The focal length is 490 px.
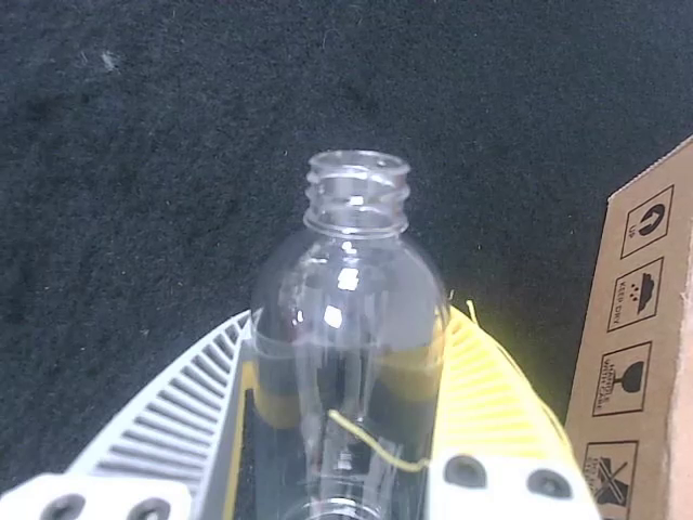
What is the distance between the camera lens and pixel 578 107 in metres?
0.24

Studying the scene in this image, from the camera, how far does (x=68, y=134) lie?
7.25 inches

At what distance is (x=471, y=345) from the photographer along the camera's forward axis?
114 mm

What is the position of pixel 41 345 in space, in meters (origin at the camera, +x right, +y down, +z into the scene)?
(-0.092, 0.029, 0.156)

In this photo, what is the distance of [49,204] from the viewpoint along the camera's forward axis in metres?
0.17

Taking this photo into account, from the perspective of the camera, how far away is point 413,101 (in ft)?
0.72

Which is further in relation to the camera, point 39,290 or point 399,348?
point 39,290

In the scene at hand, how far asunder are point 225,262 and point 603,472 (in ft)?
0.45

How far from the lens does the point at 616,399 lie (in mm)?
154

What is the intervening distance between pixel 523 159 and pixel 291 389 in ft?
0.54

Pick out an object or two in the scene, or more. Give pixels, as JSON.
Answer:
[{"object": "held bottle", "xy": [351, 314]}]

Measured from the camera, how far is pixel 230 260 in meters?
0.18

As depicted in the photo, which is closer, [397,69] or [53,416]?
[53,416]

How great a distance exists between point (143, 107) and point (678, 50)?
10.97 inches

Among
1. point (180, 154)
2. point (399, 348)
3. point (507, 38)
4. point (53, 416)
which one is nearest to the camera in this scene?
point (399, 348)

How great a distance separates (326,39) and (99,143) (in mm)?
109

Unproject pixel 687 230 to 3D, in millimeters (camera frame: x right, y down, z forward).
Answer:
(113, -8, 158)

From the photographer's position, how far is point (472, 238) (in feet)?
0.65
